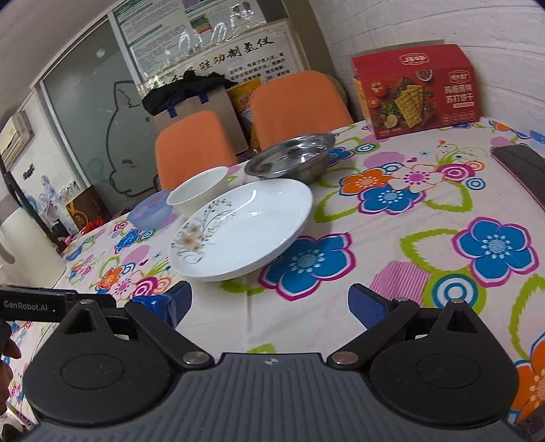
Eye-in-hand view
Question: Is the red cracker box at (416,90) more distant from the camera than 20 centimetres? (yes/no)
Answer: yes

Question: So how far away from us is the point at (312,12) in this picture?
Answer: 102.7 centimetres

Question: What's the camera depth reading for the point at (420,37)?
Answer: 41.1 centimetres

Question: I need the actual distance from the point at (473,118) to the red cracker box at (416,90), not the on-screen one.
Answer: 13.5 centimetres

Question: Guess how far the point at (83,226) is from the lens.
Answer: 149.8 centimetres

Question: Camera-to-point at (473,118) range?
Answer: 33.4 centimetres

